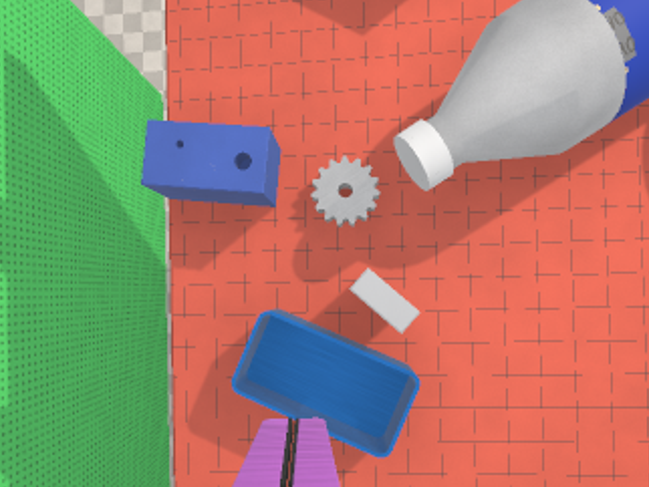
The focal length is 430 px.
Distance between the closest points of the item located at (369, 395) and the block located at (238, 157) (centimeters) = 5.8
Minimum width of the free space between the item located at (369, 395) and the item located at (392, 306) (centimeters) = 1.7
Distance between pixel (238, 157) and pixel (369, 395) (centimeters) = 14.4
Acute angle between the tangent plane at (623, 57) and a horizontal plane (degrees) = 28
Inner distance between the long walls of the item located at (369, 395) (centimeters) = 4.2
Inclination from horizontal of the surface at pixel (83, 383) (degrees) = 90
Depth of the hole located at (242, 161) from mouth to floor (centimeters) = 1.1
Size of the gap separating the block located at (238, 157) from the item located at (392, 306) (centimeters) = 6.2
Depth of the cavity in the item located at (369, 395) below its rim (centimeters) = 2.4
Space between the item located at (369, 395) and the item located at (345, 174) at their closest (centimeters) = 5.5
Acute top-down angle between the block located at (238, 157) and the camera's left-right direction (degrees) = 5
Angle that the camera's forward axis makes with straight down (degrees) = 7
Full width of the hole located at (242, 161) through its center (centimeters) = 0.9
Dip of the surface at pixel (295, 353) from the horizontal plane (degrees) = 0
